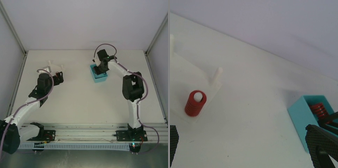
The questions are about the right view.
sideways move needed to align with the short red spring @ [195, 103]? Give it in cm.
7.3 left
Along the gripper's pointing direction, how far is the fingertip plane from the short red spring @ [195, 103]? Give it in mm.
120
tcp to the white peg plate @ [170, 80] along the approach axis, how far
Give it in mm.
191
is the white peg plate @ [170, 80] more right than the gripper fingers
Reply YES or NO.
NO.
